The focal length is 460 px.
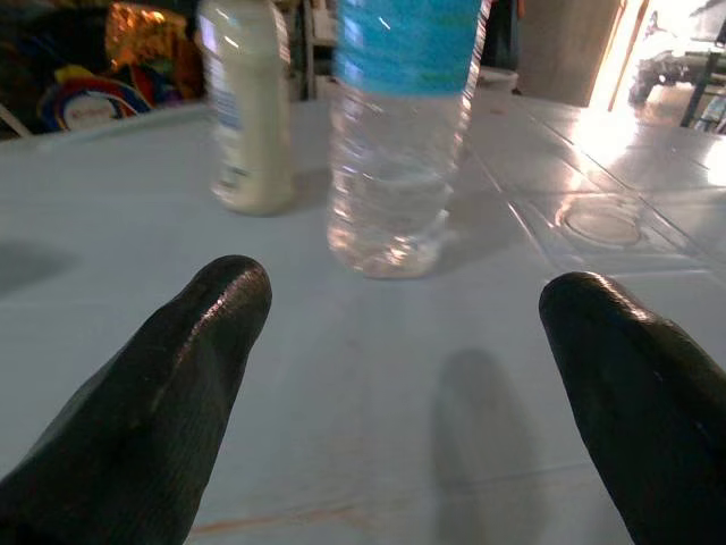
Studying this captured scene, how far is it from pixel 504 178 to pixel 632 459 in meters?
0.327

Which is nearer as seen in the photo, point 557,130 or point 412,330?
point 412,330

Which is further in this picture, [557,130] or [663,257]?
[557,130]

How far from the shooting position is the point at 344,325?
0.194 metres

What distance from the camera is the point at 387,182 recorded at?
0.657 ft

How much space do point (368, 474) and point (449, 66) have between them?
0.142 m

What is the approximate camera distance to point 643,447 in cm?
6.8

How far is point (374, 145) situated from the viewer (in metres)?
0.194

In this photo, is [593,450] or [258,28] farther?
[258,28]

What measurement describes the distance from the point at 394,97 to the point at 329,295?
90mm

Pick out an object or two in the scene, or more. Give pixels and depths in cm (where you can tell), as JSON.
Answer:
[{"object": "water bottle", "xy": [403, 137]}, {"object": "cream bottle", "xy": [247, 109], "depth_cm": 23.8}]

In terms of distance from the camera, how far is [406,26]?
0.161 m

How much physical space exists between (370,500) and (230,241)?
0.528ft

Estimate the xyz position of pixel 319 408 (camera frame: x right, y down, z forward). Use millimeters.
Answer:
(-15, 47, 154)

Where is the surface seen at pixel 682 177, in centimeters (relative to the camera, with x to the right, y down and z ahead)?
(29.0, -8.1, 41.9)

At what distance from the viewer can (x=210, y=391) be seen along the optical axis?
73 millimetres

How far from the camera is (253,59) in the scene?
0.226m

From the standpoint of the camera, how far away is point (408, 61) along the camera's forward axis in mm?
167
